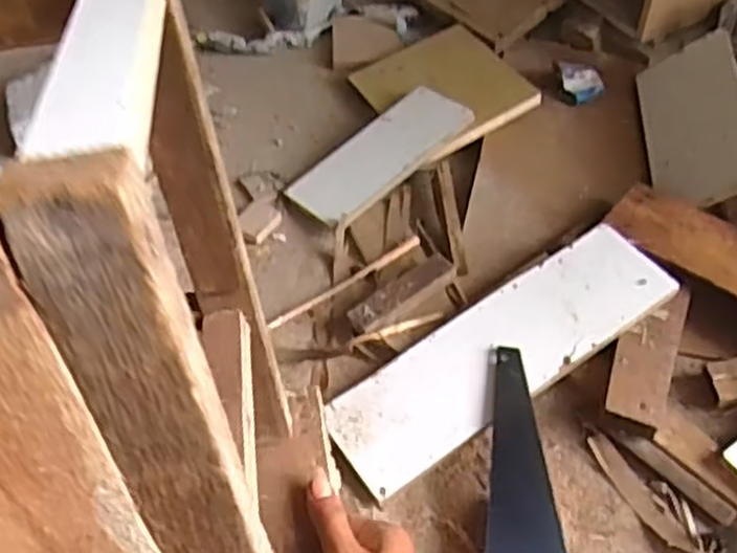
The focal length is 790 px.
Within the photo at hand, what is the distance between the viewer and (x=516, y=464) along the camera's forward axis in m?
0.766

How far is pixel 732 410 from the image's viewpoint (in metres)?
0.825

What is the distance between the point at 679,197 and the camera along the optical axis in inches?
39.85

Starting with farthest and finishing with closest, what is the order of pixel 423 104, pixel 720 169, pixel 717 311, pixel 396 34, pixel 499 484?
1. pixel 396 34
2. pixel 423 104
3. pixel 720 169
4. pixel 717 311
5. pixel 499 484

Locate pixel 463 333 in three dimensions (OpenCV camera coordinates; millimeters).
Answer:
(104, 63, 868)

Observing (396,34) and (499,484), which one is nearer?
(499,484)

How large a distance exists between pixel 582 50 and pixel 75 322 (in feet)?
3.856

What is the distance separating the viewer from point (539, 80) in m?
1.197

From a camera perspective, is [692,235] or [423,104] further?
[423,104]

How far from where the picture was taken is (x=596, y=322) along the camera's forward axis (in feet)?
2.807

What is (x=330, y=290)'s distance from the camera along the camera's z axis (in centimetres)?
95.3

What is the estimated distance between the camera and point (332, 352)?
2.921 feet

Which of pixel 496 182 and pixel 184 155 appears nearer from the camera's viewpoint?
pixel 184 155

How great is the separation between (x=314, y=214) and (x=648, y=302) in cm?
42.8

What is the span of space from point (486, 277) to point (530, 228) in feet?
0.307

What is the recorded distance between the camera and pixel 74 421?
0.800 ft

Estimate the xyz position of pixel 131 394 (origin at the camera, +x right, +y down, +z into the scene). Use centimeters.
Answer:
(-7.2, 3.6, 24.0)

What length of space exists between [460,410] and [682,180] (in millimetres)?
459

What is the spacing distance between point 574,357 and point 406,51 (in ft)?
1.973

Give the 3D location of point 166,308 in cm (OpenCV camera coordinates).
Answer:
(-5.7, 0.9, 22.4)

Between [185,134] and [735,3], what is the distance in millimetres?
1115

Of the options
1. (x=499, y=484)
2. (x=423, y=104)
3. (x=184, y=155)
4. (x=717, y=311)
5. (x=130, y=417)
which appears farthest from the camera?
(x=423, y=104)

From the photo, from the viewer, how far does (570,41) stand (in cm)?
125.7
